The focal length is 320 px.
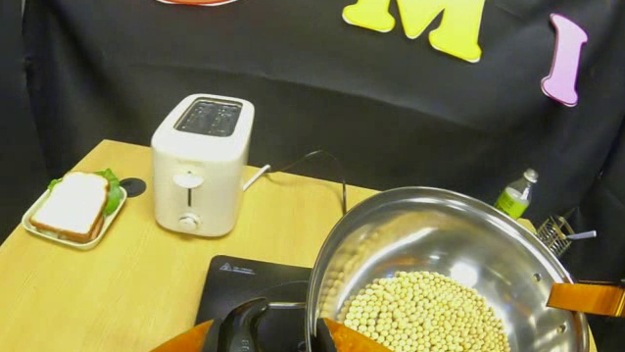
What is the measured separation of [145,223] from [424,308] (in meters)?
0.375

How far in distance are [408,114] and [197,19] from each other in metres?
0.503

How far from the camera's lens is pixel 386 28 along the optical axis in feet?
1.851

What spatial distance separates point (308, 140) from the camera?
2.280ft

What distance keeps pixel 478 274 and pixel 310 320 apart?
192 millimetres

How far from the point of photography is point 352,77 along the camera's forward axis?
0.623 metres

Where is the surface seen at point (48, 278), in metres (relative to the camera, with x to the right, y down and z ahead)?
(-0.309, 0.137, 0.253)

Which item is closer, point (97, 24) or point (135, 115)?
point (97, 24)

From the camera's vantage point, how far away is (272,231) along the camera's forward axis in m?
0.462

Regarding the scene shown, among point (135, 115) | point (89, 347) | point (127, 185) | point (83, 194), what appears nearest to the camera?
point (89, 347)

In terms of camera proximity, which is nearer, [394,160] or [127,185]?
[127,185]

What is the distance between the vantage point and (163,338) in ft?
0.840

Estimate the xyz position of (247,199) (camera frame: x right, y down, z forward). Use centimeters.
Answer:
(-10.9, 4.5, 51.7)

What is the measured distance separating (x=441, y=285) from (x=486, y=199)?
2.317 feet

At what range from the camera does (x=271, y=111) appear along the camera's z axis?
64.7cm

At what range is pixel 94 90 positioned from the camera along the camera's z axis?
54.8cm

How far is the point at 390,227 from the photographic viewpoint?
232 mm

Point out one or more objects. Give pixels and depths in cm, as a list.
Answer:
- black induction cooktop [247,283]: 31.8 cm
- steel pot [487,254]: 24.7 cm
- sandwich [75,208]: 32.4 cm
- white toaster [202,166]: 34.1 cm
